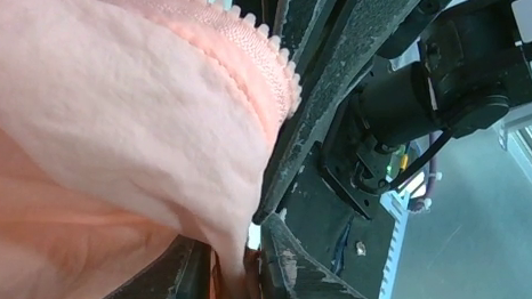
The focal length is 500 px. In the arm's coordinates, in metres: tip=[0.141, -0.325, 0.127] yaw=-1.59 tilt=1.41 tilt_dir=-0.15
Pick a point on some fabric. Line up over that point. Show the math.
Fabric: pixel (17, 113)
Spot straight below the gripper: (78, 290)
Gap right in the image ≈ -0.070 m
Gap up in the image ≈ 0.002 m
Image right, in the arm's axes = (cos(yaw), sin(yaw)) = (cos(-1.59), sin(-1.59)) = (-0.019, -1.000)
Image up, in the arm's axes = (-sin(yaw), cos(yaw)) = (1.000, -0.019)
Move = gap right × image right + gap up × image up = -0.070 × (-0.019, -1.000) + 0.002 × (1.000, -0.019) = (0.003, 0.070) m
Goal = tip + move = (0.141, -0.325) + (0.003, 0.070) = (0.144, -0.255) m
Distance to move = √(0.003² + 0.070²) = 0.070 m
Lined up already (within 0.02 m)? 0.070 ≥ 0.02, so no
